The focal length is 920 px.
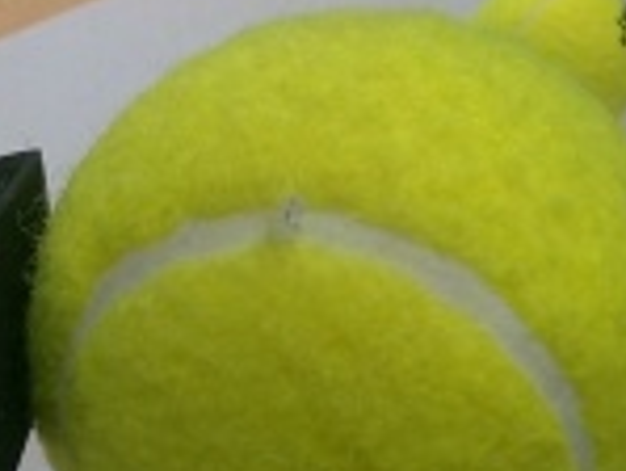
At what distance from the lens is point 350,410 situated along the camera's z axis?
0.248ft

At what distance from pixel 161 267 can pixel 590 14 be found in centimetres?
27.3

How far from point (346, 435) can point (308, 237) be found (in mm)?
17

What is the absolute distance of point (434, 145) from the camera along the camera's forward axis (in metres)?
0.079

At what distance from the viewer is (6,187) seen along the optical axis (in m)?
0.099

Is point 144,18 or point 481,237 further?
point 144,18

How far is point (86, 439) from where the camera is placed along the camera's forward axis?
0.087m

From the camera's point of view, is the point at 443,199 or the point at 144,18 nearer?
the point at 443,199

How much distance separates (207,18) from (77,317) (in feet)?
1.105

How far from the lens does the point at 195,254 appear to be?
79mm

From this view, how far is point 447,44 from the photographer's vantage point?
8.8cm

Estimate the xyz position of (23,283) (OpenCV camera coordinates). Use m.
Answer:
(-0.032, 0.005, 0.098)

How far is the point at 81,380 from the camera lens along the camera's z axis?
0.282 feet

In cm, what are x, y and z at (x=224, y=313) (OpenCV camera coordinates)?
(-0.7, 0.7, 7.7)

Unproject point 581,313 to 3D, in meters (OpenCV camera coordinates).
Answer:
(0.023, 0.007, 0.078)

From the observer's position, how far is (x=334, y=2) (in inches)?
16.64

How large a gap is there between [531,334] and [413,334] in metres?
0.010

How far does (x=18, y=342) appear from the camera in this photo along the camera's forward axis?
0.315 ft

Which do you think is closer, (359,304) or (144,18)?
(359,304)

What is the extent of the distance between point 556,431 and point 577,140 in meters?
0.027
